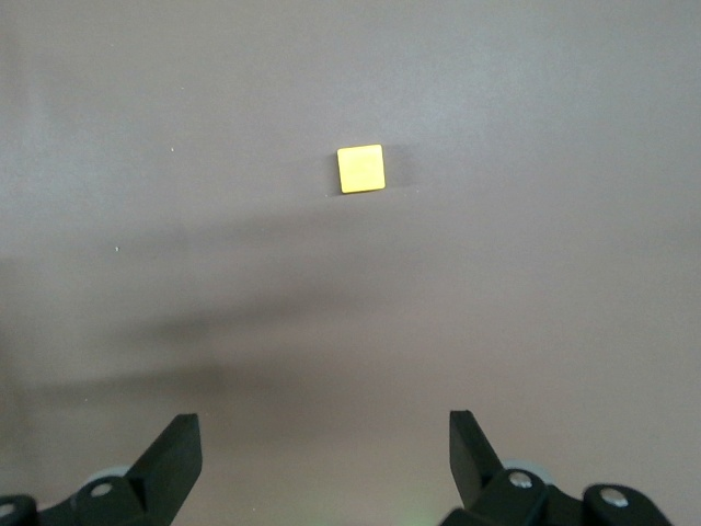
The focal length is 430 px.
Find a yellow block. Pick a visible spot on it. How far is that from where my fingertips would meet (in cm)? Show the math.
Where the fingertips would meet: pixel (325, 419), depth ≈ 16.4 cm
Yellow block: pixel (362, 164), depth ≈ 48.7 cm
Forward = object depth - fingertip depth = 48.7 - 16.4 = 32.3 cm
Right of the fingertips ≈ 2.1 cm
Down from the fingertips ≈ -17.4 cm
Distance = √(forward² + right² + down²) = √(32.3² + 2.1² + (-17.4)²) = 36.7 cm
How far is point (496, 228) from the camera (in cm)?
53.8
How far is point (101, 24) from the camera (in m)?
0.491
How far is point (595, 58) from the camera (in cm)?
48.6
